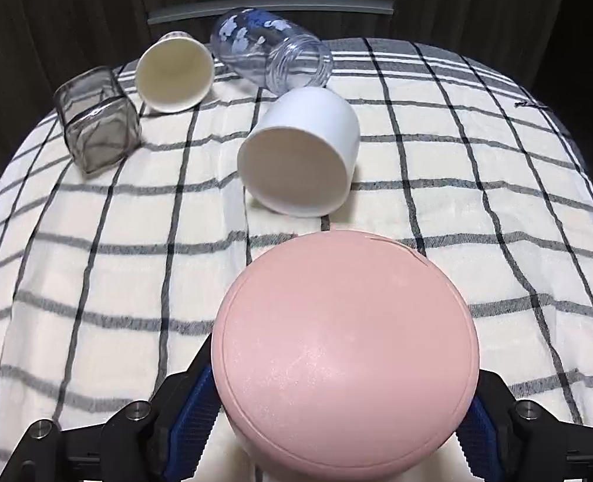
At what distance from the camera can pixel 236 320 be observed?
77 mm

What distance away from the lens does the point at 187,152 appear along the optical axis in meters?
0.279

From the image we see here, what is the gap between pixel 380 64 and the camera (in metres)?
0.358

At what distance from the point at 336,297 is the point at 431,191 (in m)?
0.192

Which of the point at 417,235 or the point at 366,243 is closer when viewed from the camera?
the point at 366,243

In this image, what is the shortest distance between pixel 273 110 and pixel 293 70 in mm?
99

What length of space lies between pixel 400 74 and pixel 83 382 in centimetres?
38.7

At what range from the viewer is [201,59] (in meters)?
0.289

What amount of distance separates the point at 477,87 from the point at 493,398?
1.194 ft

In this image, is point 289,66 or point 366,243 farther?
point 289,66

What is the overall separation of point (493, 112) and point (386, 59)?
0.449 ft

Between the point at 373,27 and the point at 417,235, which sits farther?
the point at 373,27

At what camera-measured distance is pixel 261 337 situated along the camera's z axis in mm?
74

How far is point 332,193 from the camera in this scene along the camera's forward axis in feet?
0.684

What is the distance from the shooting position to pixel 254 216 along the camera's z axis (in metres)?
0.232

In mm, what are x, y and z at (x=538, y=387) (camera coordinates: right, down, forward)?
(129, 80, 152)

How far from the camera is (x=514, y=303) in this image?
0.607ft

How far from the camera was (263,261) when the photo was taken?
0.086m

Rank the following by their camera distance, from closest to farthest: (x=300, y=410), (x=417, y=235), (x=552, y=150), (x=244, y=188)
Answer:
(x=300, y=410) → (x=417, y=235) → (x=244, y=188) → (x=552, y=150)

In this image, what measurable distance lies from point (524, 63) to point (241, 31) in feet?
2.711

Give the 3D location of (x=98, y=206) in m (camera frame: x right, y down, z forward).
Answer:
(-0.152, -0.026, 0.246)

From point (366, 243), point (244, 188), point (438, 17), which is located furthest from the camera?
point (438, 17)

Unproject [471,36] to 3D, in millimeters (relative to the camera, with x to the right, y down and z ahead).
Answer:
(417, -509, 709)
